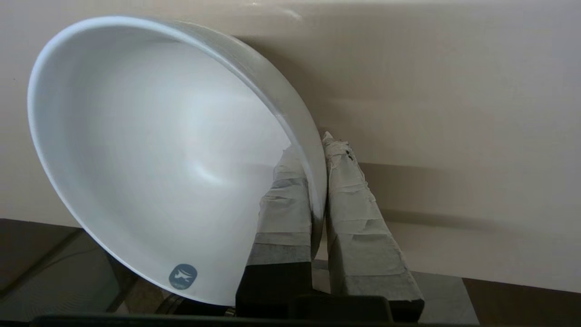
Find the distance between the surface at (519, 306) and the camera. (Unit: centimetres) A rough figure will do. In camera coordinates, the surface at (519, 306) has a depth of 41 centimeters.
